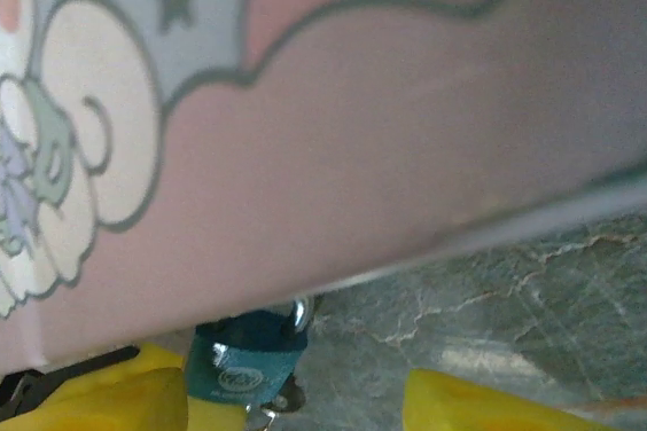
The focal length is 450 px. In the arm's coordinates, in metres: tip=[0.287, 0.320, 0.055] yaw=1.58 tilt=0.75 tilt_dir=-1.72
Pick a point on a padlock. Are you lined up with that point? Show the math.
Padlock: pixel (244, 362)
Spot straight below the gripper: (388, 319)
Offset right in the image ≈ -0.015 m
Offset up in the image ≈ -0.001 m
Image right, in the arm's axes = (cos(yaw), sin(yaw)) = (cos(1.58), sin(1.58)) = (-0.009, 1.000)
Image up, in the arm's axes = (-sin(yaw), cos(yaw)) = (-1.000, -0.009)
Move = offset right · image right + offset up · image up = -0.015 · (-0.009, 1.000) + (-0.001) · (-1.000, -0.009) = (0.001, -0.015) m
Goal = tip + move = (0.287, 0.320) + (0.001, -0.015) = (0.288, 0.305) m
Length of the move = √(0.001² + (-0.015)²) = 0.015 m
Lined up (within 0.02 m)? 0.015 < 0.02, so yes
